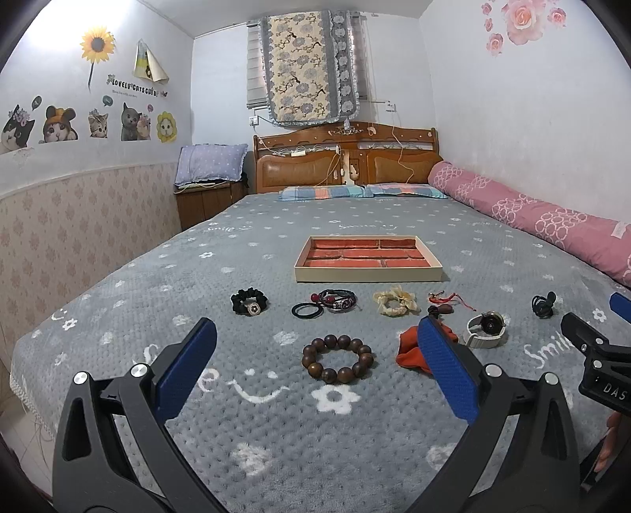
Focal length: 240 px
- From the camera's point of view, is the cream scrunchie @ 395,303 or the grey flower-patterned blanket @ 276,414 farther away? Use a full sentence.
- Of the grey flower-patterned blanket @ 276,414 and the cream scrunchie @ 395,303, the one sitting further away is the cream scrunchie.
- Determine whether the bedside cabinet @ 205,201 is positioned at a distance of less than 0.9 m from the camera. Answer yes or no.
- no
- How far does the surface at 397,175 lie from the point of view of this shot? Use a full sentence.
- Looking through the camera, the surface at 397,175 is about 2.05 m away.
- Is the wooden headboard @ 347,166 more than 1 m from where the picture was taken? Answer yes or no.
- yes
- Can you tell me whether the black scrunchie @ 249,302 or the surface at 298,135 is closer to the camera? Use a full sentence.
- From the camera's viewpoint, the closer of the black scrunchie @ 249,302 and the surface at 298,135 is the black scrunchie @ 249,302.
- Is it the surface at 382,75 or the surface at 274,349 that's closer to the camera? Use a full sentence.
- Depth-wise, of the surface at 382,75 and the surface at 274,349, the nearer is the surface at 274,349.
- What is the distance between the camera and the surface at 120,262? Use a full sentence.
- From where the picture was taken, the surface at 120,262 is about 1.29 m away.
- Tell me: the surface at 423,418 or the surface at 260,67, which is nearer the camera? Use a full sentence.
- Between the surface at 423,418 and the surface at 260,67, the one more in the foreground is the surface at 423,418.
